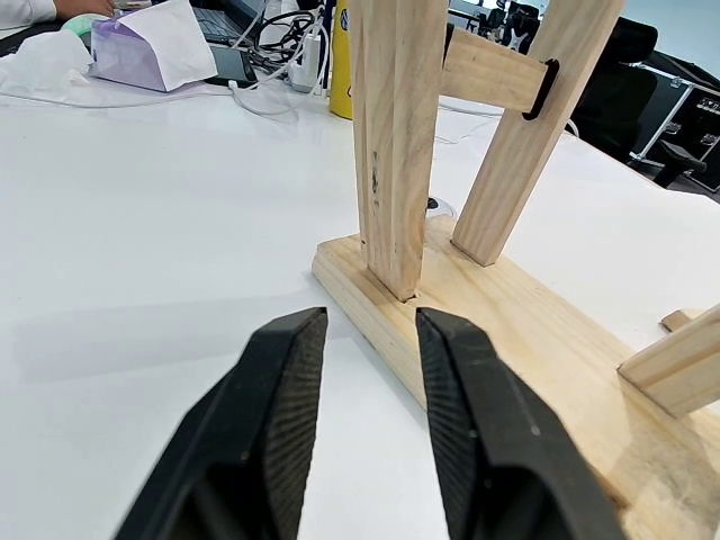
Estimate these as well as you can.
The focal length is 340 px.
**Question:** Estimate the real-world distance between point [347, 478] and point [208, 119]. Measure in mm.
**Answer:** I get 431 mm.

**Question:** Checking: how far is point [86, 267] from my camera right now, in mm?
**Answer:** 207 mm.

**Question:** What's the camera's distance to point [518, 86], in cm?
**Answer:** Somewhere near 17.5 cm.

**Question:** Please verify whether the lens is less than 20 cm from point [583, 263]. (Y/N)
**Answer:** N

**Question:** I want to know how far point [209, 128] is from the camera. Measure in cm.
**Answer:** It's 39.1 cm away.

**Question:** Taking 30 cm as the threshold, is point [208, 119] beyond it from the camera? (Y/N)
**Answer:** Y

